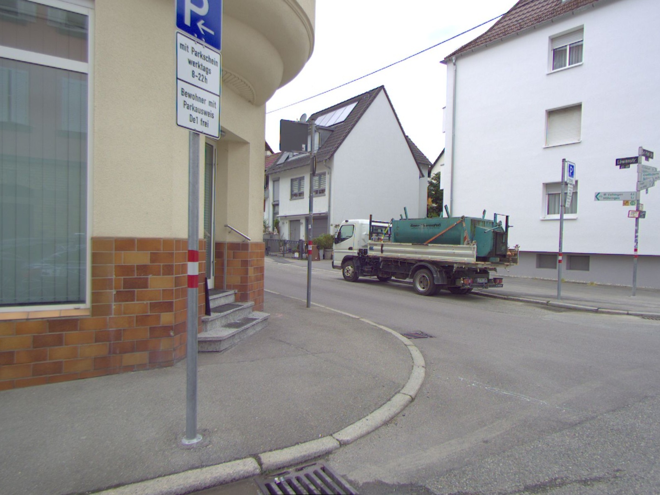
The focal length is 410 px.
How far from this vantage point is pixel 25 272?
12.7 feet

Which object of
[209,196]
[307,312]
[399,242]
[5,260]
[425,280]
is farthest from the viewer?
[399,242]

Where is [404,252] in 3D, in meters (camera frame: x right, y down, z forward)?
(2.25, 0.13, 12.32)

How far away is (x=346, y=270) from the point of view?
1456 centimetres

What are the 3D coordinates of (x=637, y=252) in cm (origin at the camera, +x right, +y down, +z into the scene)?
(1061, 16, 1441)

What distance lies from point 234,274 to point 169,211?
2.07 metres

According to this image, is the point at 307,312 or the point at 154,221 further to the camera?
the point at 307,312

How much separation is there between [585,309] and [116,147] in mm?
10173

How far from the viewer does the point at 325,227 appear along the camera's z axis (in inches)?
1009

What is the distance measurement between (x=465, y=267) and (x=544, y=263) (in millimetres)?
7362

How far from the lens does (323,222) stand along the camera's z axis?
26.4 metres

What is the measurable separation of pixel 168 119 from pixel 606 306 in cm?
1098

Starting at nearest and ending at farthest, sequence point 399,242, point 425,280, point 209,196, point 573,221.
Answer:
point 209,196
point 425,280
point 399,242
point 573,221

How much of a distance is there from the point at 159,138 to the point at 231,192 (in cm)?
204

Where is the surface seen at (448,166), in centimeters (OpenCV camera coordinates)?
(560, -369, 1957)

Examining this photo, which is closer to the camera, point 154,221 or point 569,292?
point 154,221

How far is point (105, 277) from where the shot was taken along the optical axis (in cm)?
386

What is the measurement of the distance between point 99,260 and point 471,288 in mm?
11251

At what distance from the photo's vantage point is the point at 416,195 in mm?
30548

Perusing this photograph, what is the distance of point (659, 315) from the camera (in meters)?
9.18

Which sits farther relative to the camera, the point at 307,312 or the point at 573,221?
the point at 573,221

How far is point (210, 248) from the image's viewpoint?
6.03 meters

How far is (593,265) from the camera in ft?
50.5
